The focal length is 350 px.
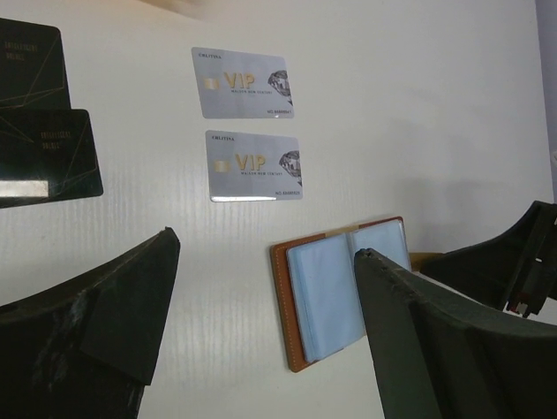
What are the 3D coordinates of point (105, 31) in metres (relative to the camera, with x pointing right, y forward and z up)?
(-0.112, 0.222, 0.115)

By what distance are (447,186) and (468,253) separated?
0.427 ft

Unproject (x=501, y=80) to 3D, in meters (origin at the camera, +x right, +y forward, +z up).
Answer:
(0.353, 0.541, 0.203)

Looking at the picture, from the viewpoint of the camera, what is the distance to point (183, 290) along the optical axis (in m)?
0.236

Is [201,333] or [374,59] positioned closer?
[201,333]

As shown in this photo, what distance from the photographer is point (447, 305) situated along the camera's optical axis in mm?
83

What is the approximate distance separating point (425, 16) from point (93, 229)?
0.453 m

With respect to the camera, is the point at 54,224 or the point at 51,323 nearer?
the point at 51,323

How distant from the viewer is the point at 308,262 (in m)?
0.284

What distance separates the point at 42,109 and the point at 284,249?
0.186 meters

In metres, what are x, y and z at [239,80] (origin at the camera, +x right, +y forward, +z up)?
(-0.031, 0.275, 0.102)

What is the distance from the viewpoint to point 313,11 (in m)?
0.327

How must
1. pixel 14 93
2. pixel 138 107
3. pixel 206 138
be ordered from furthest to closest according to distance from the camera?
1. pixel 206 138
2. pixel 138 107
3. pixel 14 93

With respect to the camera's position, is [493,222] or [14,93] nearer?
[14,93]

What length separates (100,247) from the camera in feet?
0.689

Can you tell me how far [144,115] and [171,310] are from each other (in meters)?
0.132

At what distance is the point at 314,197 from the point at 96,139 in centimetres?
17.6

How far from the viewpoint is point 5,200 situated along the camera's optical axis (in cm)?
18.6

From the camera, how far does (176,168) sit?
0.241 metres

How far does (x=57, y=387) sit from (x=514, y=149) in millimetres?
647

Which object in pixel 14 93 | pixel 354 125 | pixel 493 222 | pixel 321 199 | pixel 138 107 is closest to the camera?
pixel 14 93

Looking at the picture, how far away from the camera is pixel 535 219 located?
283mm

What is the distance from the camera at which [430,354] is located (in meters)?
0.078
